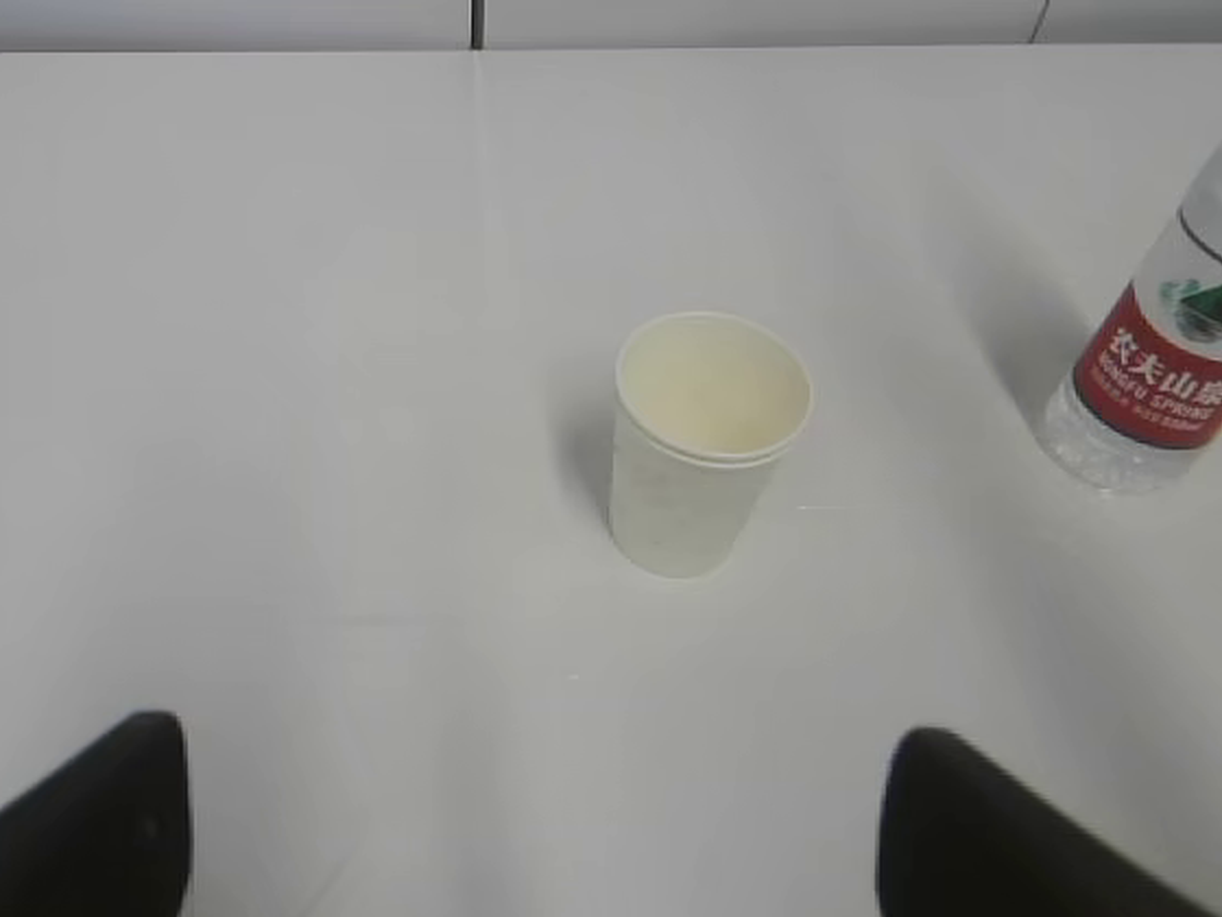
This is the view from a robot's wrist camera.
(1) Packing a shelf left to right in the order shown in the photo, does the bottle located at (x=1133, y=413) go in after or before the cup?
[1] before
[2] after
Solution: 2
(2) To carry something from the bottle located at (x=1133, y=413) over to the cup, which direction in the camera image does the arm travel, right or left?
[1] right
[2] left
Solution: 2
